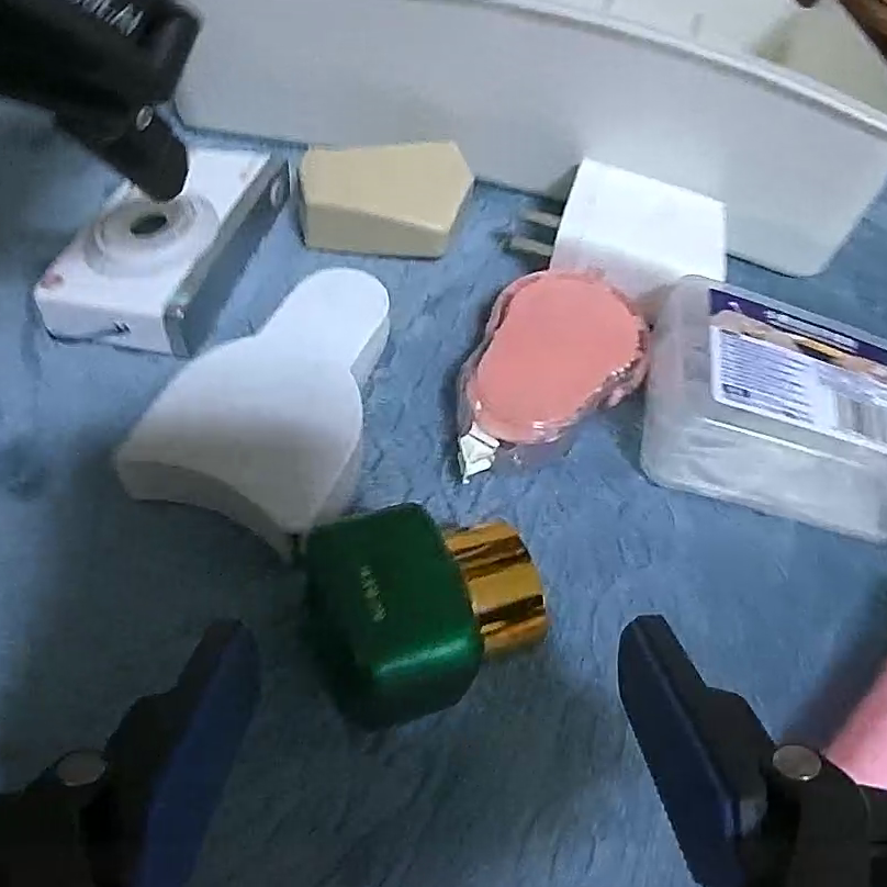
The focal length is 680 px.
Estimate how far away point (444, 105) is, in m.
0.222
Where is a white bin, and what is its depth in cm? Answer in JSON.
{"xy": [531, 31], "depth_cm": 18.7}
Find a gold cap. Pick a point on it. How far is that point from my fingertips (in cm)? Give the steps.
Where the fingertips would meet: pixel (448, 639), depth ≈ 12.9 cm
Gold cap: pixel (507, 596), depth ≈ 12.7 cm
Ahead = object depth − fingertip depth = 12.7 − 12.9 = -0.2 cm
Right of the fingertips ≈ 1.1 cm
Down from the fingertips ≈ -0.9 cm
Straight-line distance = √(ahead² + right² + down²) = √((-0.2)² + 1.1² + (-0.9)²) = 1.4 cm
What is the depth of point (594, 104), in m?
0.205
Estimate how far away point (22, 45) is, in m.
0.076
